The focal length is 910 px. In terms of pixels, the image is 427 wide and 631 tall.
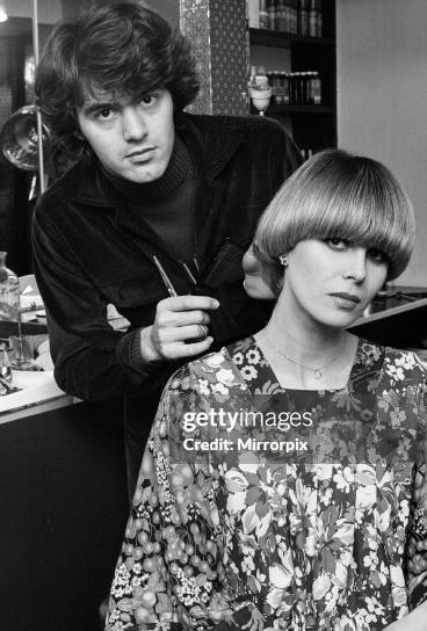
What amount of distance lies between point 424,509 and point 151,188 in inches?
33.3

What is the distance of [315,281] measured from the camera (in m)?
1.45

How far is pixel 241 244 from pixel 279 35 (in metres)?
4.58

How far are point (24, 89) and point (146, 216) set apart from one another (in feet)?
11.9

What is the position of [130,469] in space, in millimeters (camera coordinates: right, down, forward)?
(-185, 343, 2027)

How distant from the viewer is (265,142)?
6.56ft

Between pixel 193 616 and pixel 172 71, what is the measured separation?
41.0 inches

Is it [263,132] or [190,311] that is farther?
[263,132]

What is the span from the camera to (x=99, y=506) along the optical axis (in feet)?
7.45

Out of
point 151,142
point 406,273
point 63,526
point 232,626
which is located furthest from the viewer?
point 406,273

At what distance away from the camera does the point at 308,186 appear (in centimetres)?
145

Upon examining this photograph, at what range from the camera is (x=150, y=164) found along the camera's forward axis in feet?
5.86

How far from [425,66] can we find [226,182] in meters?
4.76

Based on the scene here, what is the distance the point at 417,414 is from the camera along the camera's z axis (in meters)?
1.53

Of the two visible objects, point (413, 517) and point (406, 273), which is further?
point (406, 273)

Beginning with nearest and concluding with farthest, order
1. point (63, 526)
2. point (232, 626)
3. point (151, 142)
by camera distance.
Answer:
point (232, 626) → point (151, 142) → point (63, 526)

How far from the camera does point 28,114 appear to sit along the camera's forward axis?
441cm

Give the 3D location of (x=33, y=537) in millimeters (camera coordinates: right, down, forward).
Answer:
(-421, 518, 2123)

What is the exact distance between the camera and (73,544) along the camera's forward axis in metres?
2.22

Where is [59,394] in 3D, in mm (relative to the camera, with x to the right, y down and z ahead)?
(-366, 189, 2166)

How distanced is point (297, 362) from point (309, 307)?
13cm

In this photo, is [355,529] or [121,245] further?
[121,245]

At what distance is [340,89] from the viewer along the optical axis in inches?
262
